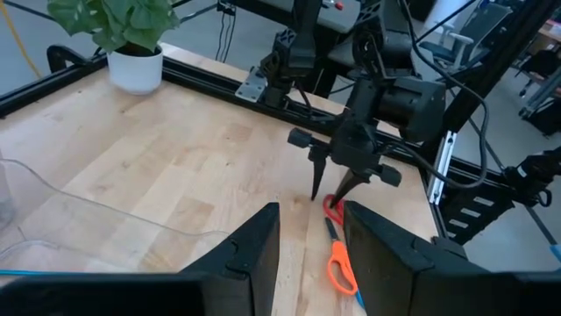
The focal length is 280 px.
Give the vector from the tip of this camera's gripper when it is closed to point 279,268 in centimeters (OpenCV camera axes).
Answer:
(-1.5, 11.9, 25.5)

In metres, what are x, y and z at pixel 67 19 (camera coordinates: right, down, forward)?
(-0.331, -0.216, 0.431)

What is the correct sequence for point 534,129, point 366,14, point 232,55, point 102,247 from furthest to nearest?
point 534,129
point 232,55
point 366,14
point 102,247

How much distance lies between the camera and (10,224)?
316 millimetres

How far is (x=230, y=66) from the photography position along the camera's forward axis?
29.71 inches

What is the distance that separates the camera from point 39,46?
212.6cm

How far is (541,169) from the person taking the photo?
59.5 cm

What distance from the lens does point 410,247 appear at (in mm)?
68

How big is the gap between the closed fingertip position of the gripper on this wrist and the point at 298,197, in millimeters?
364

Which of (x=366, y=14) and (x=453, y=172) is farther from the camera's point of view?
(x=453, y=172)

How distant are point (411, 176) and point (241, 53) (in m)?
2.463

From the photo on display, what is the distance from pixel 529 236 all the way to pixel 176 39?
136.65 inches

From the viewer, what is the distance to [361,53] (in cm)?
38.5

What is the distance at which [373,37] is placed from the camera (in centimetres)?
37.5

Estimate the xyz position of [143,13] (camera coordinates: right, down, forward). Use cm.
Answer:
(-21.0, -22.1, 42.2)

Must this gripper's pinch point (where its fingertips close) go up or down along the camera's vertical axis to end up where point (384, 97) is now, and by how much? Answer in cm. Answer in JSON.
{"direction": "up", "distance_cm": 10.2}

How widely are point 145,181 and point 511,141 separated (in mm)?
3882

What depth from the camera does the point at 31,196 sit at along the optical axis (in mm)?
347

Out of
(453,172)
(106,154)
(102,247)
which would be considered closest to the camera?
(102,247)

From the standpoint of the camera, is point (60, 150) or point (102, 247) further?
point (60, 150)

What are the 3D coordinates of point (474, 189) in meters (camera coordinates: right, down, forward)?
(0.436, 0.065, 0.638)

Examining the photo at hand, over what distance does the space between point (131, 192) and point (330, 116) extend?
44.7 centimetres

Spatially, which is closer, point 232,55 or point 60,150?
point 60,150

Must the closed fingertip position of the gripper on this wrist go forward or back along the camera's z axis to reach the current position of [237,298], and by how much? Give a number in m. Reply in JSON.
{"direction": "back", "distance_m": 0.060}

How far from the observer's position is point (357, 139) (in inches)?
15.60

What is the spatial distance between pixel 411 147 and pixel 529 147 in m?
3.532

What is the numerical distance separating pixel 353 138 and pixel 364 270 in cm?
32.8
